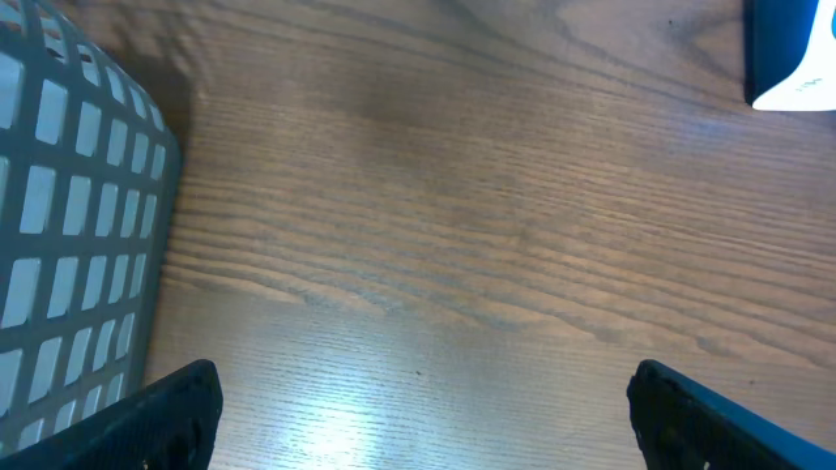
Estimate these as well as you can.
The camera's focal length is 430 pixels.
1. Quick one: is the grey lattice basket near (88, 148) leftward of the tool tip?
yes
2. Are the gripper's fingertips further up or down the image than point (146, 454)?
In the image, the gripper's fingertips appear further up.
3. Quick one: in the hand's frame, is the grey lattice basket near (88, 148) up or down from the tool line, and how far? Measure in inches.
The gripper should go 1.0 inches up.
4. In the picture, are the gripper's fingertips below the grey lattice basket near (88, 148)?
Yes.
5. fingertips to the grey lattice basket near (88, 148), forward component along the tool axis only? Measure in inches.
Estimated 4.5 inches.
